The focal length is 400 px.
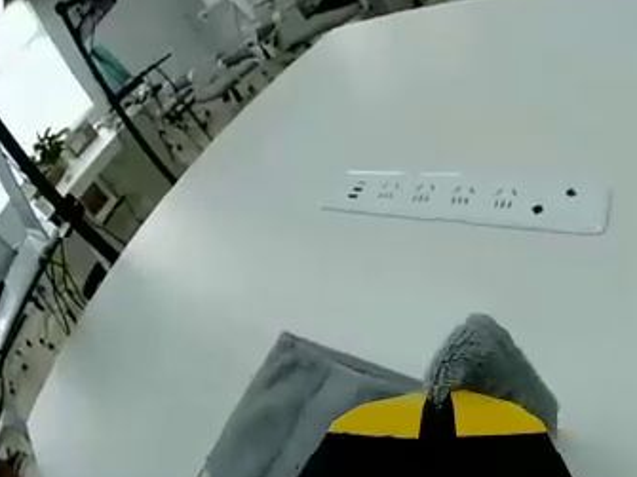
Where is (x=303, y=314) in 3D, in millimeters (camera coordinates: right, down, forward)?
(-16, 70, 368)

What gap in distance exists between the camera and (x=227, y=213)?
22.81 inches

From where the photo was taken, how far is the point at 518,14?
56.0 cm

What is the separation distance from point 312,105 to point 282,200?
0.823 feet

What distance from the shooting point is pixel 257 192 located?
1.870 feet

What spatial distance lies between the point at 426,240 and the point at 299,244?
149mm

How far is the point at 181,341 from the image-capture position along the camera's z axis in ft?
1.463

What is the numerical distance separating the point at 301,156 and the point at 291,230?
0.497ft

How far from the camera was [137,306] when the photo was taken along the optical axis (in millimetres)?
559

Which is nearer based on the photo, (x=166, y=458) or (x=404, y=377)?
(x=404, y=377)

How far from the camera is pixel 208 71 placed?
2.936 m

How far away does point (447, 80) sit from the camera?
0.512m

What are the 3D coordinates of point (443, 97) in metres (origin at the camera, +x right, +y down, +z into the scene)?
(0.158, -0.185, 0.483)

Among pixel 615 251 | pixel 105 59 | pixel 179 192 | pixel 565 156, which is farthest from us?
pixel 105 59

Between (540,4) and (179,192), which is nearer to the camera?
(540,4)

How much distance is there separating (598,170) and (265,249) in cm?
36.1

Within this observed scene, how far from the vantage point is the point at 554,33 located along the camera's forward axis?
18.27 inches

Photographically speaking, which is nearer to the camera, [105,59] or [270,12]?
[105,59]

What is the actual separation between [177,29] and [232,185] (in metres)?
4.485

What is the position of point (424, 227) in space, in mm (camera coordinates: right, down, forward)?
(97, -10, 357)

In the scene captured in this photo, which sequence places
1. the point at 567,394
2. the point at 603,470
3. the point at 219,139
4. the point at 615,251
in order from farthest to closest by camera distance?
the point at 219,139, the point at 615,251, the point at 567,394, the point at 603,470

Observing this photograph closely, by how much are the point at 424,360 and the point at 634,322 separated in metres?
0.150

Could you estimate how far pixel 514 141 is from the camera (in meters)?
0.364
